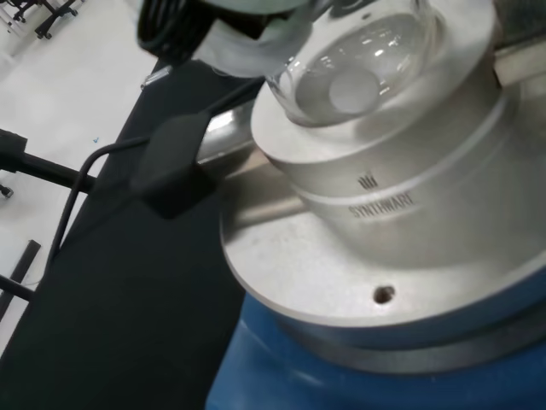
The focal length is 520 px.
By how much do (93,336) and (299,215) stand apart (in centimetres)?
24.5

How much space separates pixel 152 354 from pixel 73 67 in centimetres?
436.9

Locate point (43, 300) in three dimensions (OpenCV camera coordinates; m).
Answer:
(-0.189, 0.077, 0.430)

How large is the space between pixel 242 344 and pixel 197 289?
0.444 ft

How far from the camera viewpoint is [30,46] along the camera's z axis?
18.772 ft

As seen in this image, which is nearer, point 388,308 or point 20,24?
point 388,308

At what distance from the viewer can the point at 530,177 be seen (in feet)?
0.431

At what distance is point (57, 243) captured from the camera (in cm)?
47.9

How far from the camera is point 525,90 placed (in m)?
0.142

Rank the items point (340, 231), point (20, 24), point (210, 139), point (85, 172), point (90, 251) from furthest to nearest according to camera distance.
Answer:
1. point (20, 24)
2. point (85, 172)
3. point (90, 251)
4. point (210, 139)
5. point (340, 231)

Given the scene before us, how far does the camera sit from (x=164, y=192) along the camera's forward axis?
18.9 cm

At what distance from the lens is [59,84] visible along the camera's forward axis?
4136 millimetres

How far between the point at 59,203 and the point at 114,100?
81.5 cm

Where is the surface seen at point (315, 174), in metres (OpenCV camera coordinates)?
(0.011, -0.009, 0.144)

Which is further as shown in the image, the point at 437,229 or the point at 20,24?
the point at 20,24

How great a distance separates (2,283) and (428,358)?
3.218 feet

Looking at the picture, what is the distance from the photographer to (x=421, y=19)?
0.490ft

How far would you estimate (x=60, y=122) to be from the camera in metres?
3.508

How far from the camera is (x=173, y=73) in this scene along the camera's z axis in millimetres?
592

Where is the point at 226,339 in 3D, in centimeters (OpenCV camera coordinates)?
(-2.7, 7.3, 28.5)

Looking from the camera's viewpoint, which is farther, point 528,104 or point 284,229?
point 284,229

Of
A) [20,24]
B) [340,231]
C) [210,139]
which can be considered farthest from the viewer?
[20,24]

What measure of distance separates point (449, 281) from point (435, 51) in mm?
61
